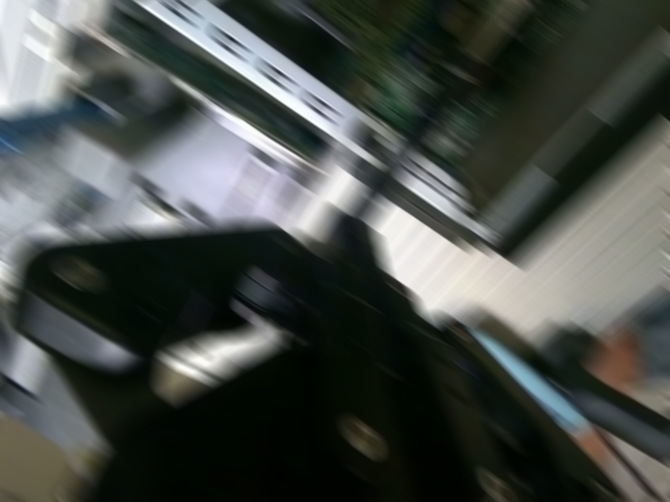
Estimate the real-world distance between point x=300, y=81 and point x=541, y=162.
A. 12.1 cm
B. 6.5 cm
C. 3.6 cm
A

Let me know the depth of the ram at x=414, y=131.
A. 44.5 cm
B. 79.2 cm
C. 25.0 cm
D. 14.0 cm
D

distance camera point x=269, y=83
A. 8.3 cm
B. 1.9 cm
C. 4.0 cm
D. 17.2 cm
D

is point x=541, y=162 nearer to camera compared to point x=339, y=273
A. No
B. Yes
A

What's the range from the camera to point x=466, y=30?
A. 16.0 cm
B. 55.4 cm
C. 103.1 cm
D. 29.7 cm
D

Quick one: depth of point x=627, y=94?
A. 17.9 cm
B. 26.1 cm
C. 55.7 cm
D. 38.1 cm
A

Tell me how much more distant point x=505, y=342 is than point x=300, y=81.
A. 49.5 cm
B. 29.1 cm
B

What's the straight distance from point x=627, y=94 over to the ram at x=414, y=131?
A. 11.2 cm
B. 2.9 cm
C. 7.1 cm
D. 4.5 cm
A

